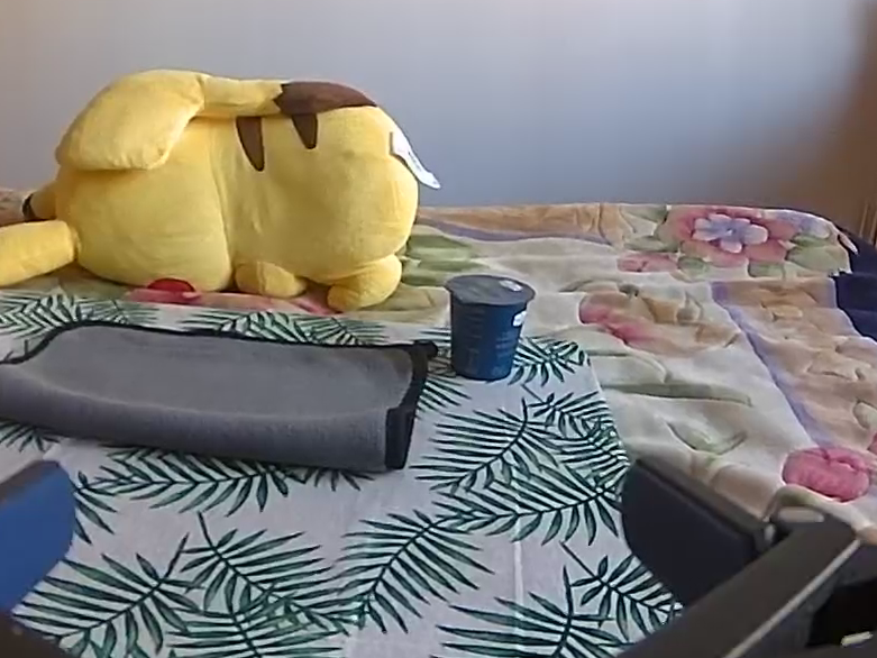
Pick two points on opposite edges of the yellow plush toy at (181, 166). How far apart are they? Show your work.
Real size ~ 21.4 cm
Opposite edges: (176, 277), (187, 72)
Size in pixels = sqrt((187 - 176)**2 + (277 - 72)**2) = 205 px
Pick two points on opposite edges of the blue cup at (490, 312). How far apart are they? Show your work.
Real size ~ 8.1 cm
Opposite edges: (490, 274), (490, 380)
Size in pixels = 380 - 274 = 106 px
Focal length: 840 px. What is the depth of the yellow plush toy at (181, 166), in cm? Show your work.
Depth = focal length * real size / size in pixels = 840 * 21.4 / 205 = 87.7 cm
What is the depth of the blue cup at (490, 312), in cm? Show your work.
Depth = focal length * real size / size in pixels = 840 * 8.1 / 106 = 64.2 cm
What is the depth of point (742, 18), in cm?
164.5
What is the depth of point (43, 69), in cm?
188.9
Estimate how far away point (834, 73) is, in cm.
164.0
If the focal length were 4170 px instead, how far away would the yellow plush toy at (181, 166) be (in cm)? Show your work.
Depth = focal length * real size / size in pixels = 4170 * 21.4 / 205 = 435.3 cm
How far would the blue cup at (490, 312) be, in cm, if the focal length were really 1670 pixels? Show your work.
Depth = focal length * real size / size in pixels = 1670 * 8.1 / 106 = 127.6 cm
